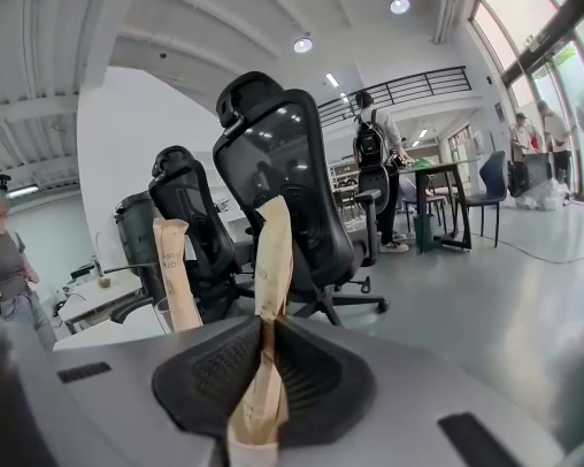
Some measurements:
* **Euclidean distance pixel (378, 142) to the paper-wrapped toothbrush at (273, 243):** 170.0 centimetres
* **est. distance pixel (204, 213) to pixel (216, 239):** 16.3 centimetres
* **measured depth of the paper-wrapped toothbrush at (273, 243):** 10.4 centimetres
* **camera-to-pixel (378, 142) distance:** 137.5 centimetres
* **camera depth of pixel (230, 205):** 268.2 centimetres
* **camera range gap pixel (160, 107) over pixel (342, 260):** 139.9 centimetres
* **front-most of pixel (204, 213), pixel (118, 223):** pixel (204, 213)
